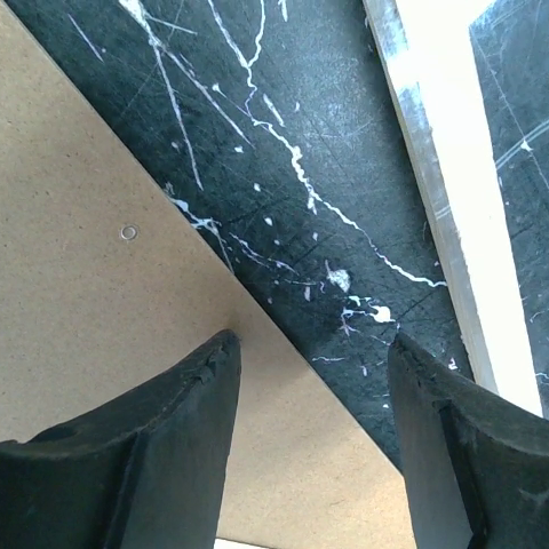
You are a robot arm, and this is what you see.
**How far from the camera would you say the brown backing board at column 20, row 313 is?**
Close to 12.9 cm.

**Is the brown backing board at column 20, row 313 leftward or rightward of the gripper?**
My answer: left.

